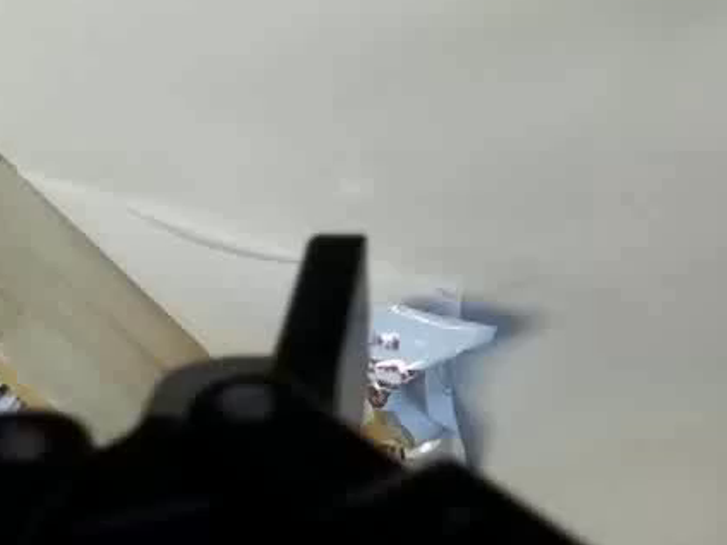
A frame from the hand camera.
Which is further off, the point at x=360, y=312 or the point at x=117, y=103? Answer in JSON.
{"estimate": "point at x=117, y=103"}

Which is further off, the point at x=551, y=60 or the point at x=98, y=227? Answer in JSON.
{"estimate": "point at x=98, y=227"}

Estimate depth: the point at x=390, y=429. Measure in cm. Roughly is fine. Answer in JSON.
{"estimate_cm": 40}

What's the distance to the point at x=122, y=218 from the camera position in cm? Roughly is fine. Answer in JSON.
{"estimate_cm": 43}

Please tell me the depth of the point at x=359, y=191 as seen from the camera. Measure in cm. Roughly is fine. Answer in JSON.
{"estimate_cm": 39}

